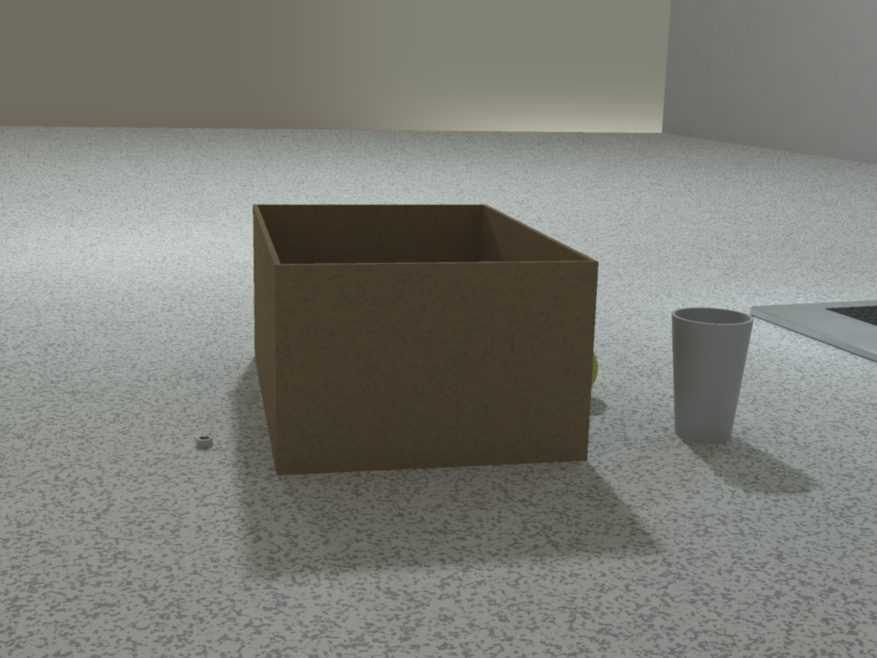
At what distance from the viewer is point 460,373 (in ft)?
3.008

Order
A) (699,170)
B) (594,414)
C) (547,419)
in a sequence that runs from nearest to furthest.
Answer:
(547,419) → (594,414) → (699,170)

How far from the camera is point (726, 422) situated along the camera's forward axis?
100.7cm

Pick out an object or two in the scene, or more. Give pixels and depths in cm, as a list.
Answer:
- cup (707, 371): 98.8 cm

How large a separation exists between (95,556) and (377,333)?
0.894 feet

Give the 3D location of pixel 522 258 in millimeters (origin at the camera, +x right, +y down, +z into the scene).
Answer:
(83, -70, 1120)

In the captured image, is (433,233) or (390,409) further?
(433,233)

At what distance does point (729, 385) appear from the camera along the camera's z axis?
994 mm

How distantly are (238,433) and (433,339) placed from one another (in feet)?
0.712

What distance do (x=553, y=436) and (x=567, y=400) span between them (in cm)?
3.3

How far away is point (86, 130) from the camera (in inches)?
196.79

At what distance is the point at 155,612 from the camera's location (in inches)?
26.67

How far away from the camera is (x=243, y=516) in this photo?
82.3 centimetres

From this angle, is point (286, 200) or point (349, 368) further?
point (286, 200)

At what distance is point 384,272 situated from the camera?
885mm

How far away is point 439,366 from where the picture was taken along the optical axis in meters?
0.912

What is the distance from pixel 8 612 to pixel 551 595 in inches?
12.92

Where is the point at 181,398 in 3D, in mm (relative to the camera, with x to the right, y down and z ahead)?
(-249, 68, 1102)
